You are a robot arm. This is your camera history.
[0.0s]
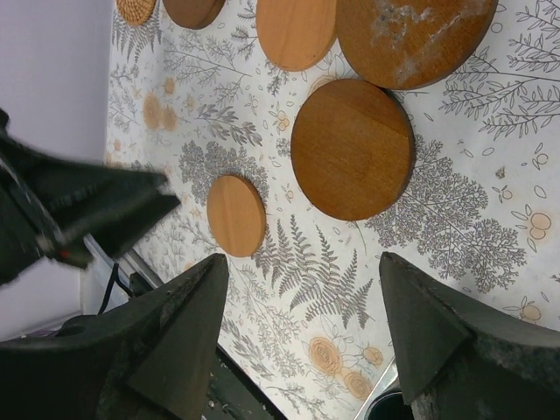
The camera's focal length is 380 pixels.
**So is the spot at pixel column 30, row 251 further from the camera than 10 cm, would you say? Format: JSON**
{"value": true}

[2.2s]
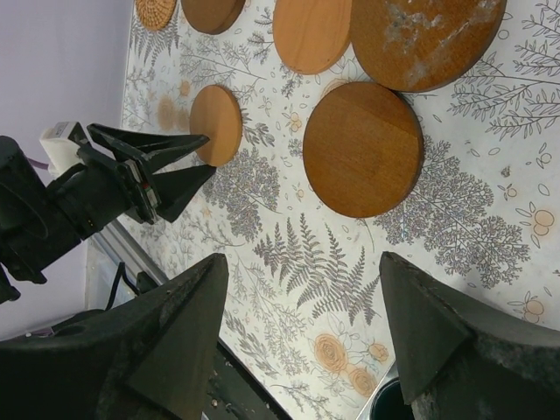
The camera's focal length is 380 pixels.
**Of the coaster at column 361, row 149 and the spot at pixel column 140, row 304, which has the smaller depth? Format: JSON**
{"value": "spot at pixel column 140, row 304"}

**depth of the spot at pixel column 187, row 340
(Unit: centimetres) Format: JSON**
{"value_cm": 10.1}

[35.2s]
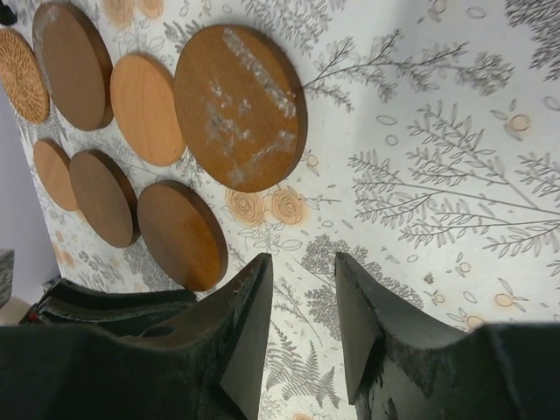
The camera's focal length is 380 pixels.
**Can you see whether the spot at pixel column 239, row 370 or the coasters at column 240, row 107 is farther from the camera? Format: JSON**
{"value": "coasters at column 240, row 107"}

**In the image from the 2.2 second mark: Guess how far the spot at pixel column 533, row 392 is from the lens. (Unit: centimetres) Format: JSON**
{"value_cm": 5.0}

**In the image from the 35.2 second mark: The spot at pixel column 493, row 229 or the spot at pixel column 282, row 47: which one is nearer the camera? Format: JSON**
{"value": "spot at pixel column 493, row 229"}

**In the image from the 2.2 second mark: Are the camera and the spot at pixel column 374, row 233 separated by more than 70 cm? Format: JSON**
{"value": false}

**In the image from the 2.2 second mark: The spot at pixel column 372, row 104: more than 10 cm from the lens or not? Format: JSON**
{"value": true}

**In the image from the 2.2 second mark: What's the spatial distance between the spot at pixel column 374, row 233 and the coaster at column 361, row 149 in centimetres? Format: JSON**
{"value_cm": 7.1}

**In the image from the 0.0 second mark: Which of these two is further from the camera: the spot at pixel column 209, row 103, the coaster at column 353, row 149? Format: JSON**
{"value": "spot at pixel column 209, row 103"}

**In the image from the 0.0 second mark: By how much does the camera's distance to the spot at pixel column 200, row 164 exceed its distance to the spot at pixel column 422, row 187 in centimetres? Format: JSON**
{"value_cm": 17.9}

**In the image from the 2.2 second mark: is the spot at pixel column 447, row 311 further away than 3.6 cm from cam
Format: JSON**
{"value": true}

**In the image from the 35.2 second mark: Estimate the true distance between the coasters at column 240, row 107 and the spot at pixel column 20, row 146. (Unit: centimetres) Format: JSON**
{"value_cm": 49.3}

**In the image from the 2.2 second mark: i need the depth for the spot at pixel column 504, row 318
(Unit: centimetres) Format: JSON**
{"value_cm": 7.9}

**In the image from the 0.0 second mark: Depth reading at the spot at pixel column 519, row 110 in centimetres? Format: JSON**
{"value_cm": 21.5}

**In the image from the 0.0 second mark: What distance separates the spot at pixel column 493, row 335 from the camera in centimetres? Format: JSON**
{"value_cm": 6.4}

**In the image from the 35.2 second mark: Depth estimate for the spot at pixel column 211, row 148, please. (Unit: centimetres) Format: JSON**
{"value_cm": 27.7}

